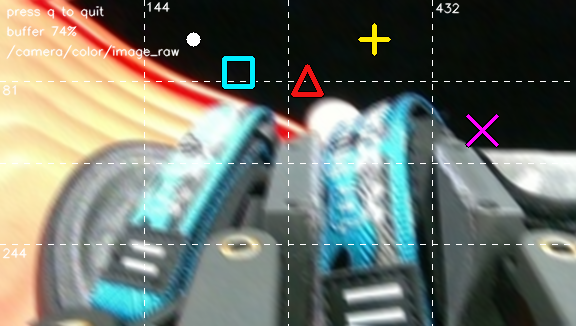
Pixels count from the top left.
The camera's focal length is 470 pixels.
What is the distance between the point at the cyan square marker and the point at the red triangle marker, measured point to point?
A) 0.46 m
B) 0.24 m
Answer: B)
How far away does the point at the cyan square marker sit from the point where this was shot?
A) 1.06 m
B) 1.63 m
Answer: B)
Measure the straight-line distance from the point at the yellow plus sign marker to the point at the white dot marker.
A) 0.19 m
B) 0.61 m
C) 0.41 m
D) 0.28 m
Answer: B)
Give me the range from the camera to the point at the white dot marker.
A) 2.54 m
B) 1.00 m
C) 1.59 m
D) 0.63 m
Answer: C)
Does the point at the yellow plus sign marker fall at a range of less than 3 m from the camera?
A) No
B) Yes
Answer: B)
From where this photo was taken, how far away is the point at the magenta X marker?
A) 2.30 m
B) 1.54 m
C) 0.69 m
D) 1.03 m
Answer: B)
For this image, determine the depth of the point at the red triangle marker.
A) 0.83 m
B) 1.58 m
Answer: B)
